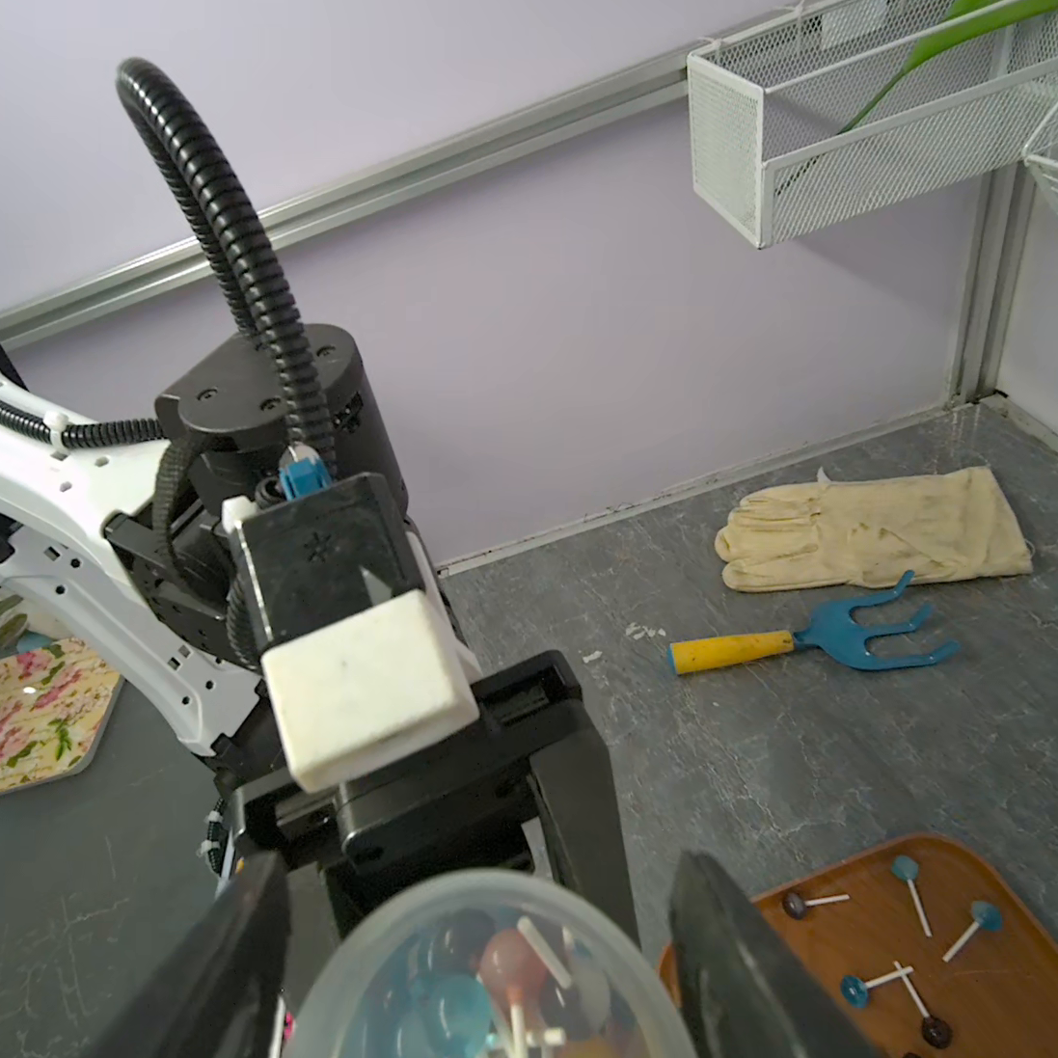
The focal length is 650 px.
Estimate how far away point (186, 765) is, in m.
0.679
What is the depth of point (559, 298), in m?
0.643
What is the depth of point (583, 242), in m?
0.616
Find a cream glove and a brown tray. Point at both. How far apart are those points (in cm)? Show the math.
Cream glove: pixel (811, 534), depth ≈ 63.1 cm
Brown tray: pixel (1011, 992), depth ≈ 36.7 cm
Difference in the image plane ≈ 24.1 cm
Depth difference = 63.1 − 36.7 = 26.4 cm
Distance = √(difference in the image plane² + depth difference²) = √(24.1² + 26.4²) = 35.7 cm
